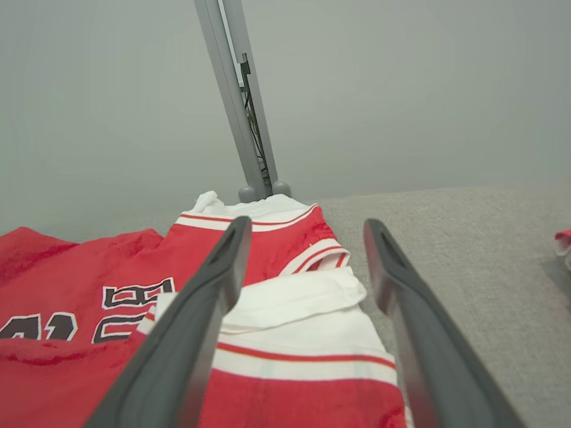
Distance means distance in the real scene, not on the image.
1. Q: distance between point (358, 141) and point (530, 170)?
roughly 36.5 cm
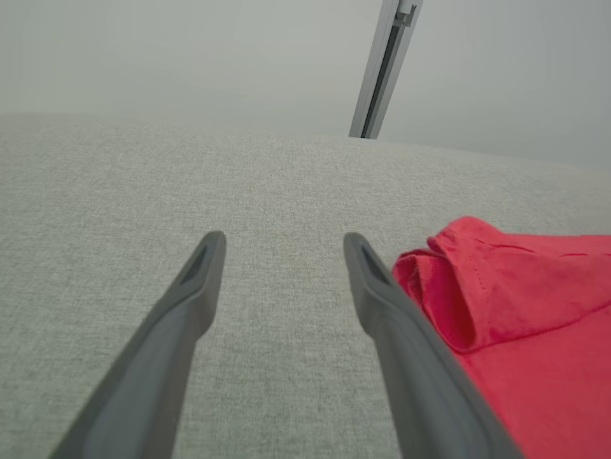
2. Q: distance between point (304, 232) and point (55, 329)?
roughly 15.0 cm
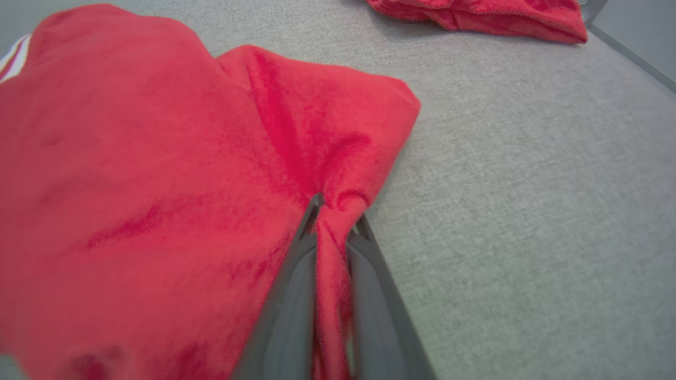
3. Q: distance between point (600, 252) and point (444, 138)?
roughly 8.0 cm
